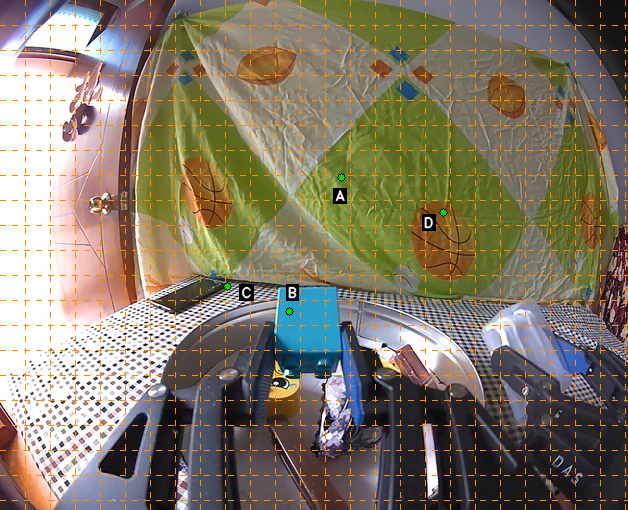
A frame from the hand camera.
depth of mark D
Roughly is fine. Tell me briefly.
I'd estimate 405 mm.
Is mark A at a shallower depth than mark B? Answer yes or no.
no
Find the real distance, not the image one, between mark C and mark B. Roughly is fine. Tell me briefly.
Approximately 431 mm.
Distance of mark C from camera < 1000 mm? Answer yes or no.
yes
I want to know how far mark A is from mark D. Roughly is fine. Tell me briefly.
212 mm or so.
